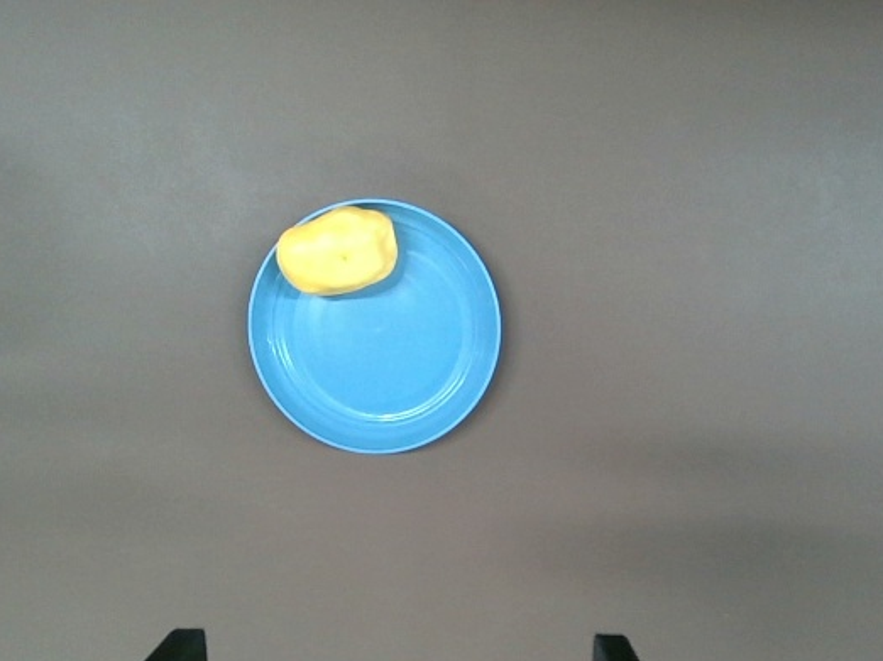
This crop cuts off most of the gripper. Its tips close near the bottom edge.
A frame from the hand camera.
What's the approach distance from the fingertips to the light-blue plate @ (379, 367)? 38.0 cm.
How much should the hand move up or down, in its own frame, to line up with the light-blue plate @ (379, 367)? 4.9 cm up.
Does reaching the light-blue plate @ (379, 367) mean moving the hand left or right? Left.
